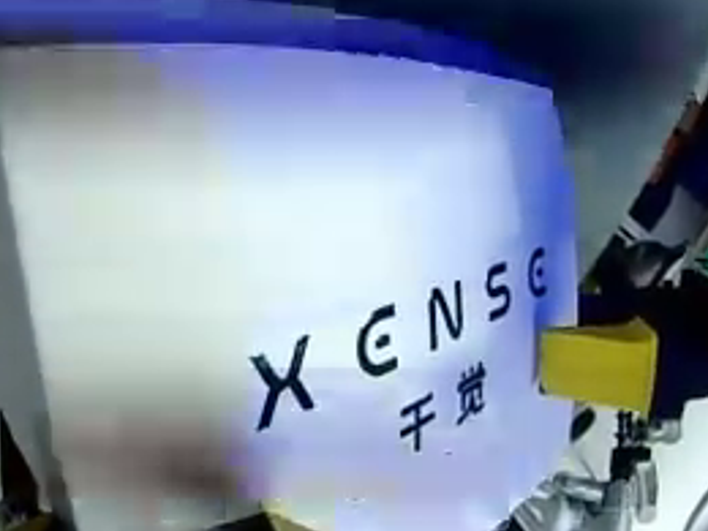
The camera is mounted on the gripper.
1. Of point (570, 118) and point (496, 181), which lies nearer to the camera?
point (496, 181)
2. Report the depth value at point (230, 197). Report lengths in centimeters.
10.0
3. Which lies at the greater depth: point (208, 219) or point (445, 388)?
point (445, 388)
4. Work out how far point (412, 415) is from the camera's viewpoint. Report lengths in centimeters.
14.1
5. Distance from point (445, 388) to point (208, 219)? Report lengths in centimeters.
8.2
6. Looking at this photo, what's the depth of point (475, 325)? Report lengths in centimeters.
15.4
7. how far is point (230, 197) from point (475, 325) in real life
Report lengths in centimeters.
8.2
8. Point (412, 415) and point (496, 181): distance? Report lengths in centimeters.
6.6
